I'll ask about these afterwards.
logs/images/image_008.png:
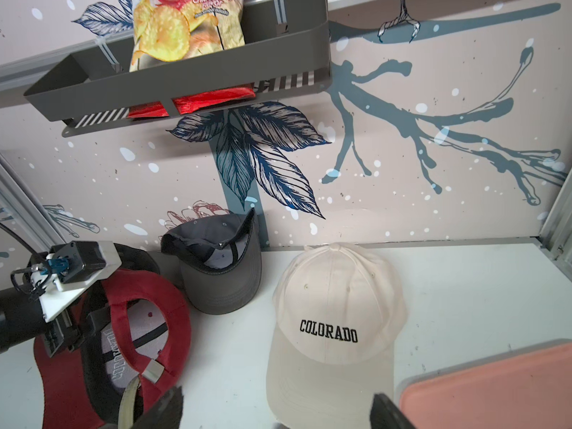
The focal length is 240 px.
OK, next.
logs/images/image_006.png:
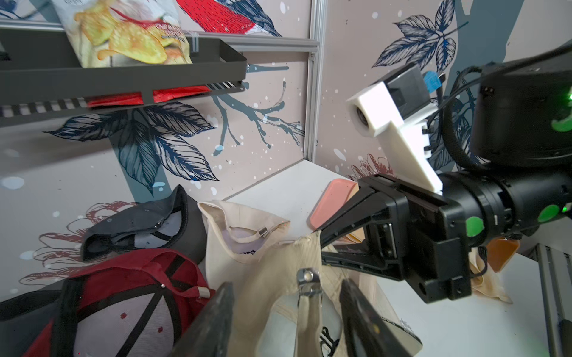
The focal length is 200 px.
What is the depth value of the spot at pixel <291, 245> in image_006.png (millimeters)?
161

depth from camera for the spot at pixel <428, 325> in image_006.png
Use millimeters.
355

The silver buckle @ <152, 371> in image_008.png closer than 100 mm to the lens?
no

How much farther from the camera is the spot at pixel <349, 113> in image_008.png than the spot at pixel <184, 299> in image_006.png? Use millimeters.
81

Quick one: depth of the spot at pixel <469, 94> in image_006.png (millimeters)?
508

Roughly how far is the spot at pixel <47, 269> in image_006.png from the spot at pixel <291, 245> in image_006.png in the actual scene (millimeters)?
587

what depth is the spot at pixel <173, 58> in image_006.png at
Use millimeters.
332

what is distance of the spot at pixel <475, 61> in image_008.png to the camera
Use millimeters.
381

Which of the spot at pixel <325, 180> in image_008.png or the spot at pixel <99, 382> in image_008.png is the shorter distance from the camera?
spot at pixel <99, 382> in image_008.png

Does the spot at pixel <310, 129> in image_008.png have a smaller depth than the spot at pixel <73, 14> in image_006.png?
no

